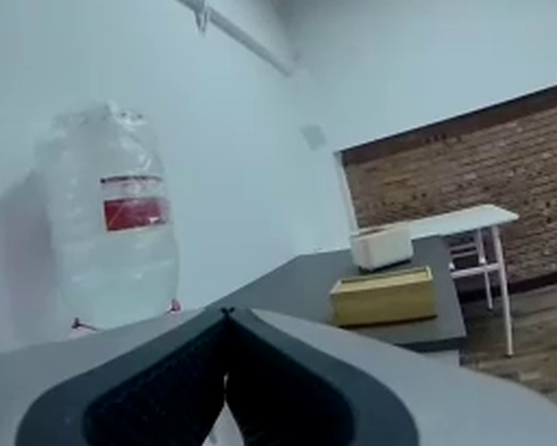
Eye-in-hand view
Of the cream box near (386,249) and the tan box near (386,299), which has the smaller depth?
the tan box
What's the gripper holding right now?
Nothing visible
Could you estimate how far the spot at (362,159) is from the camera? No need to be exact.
about 265 centimetres
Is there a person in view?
No, nobody is visible in the picture.
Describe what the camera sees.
A dark gripper in front of a counter with a large clear plastic bottle with a red and white label, a yellowish box and a whitish box, with a white table and a brick wall behind.
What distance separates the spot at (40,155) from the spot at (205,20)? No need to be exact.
about 123 centimetres
